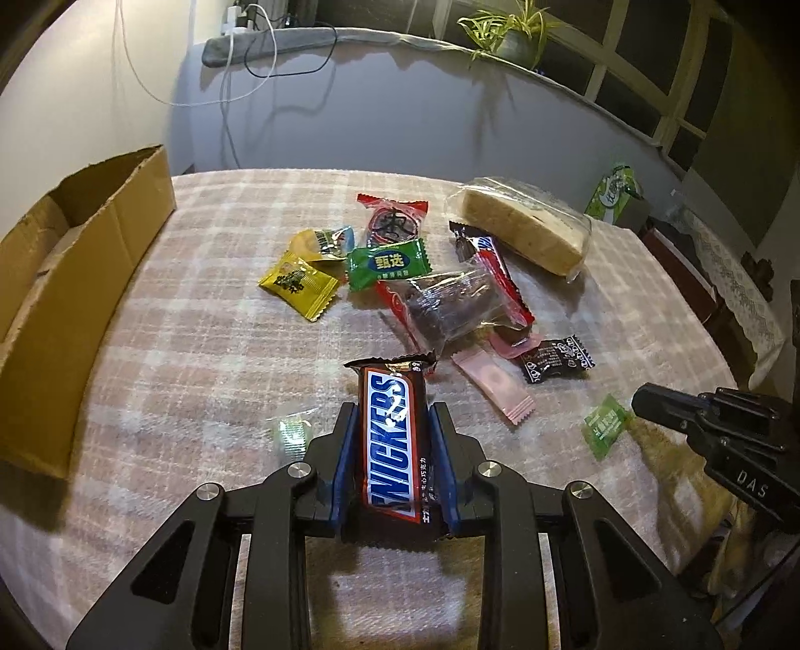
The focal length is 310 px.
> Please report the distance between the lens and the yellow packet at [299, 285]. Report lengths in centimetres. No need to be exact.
around 17 cm
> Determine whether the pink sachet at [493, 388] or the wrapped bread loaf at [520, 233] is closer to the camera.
the pink sachet
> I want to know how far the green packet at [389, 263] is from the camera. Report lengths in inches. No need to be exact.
around 7 in
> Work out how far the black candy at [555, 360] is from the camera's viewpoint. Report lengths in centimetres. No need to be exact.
around 16 cm
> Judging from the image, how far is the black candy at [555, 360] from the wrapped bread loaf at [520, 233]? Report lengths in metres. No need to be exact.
around 0.11 m
